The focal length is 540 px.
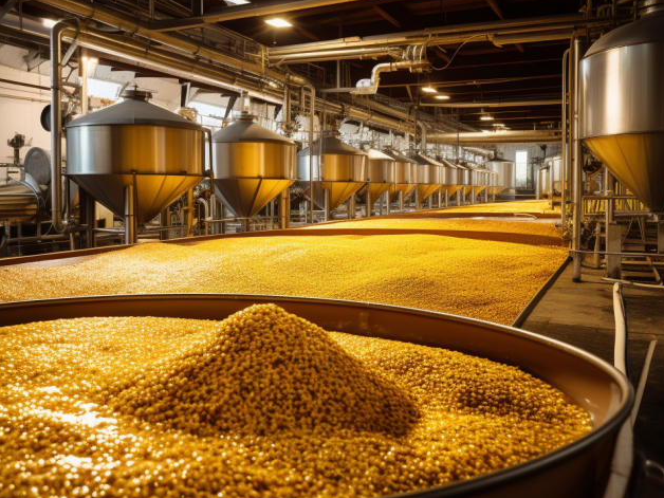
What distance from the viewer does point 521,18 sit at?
20.2ft

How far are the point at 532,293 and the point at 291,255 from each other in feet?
5.06

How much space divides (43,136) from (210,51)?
656 centimetres

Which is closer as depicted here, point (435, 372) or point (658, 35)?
point (435, 372)

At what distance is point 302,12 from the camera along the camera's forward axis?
6643mm

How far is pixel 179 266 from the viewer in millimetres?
3300

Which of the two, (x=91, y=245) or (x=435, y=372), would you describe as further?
(x=91, y=245)

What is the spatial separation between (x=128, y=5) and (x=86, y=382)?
18.2ft

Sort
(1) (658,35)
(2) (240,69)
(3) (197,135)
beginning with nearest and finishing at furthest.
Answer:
(1) (658,35) → (3) (197,135) → (2) (240,69)

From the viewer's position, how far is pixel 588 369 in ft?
3.42

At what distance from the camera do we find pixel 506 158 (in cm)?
2794

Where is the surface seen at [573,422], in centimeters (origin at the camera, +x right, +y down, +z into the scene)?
(44, 32, 101)

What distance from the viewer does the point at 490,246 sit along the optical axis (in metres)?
4.38

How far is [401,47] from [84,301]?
5.82 meters

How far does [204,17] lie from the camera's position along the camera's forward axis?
514 cm

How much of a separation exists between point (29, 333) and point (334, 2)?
4347 millimetres

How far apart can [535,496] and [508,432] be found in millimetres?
390

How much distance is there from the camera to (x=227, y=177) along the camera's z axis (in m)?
6.83

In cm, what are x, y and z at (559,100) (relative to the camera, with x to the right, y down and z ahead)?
(473, -309, 1145)

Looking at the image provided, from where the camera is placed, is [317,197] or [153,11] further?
[317,197]

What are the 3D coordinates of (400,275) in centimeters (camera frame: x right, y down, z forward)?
(38, 15, 306)

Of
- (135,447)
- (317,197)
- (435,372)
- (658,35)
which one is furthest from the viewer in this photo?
(317,197)

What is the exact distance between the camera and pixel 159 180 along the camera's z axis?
504 cm
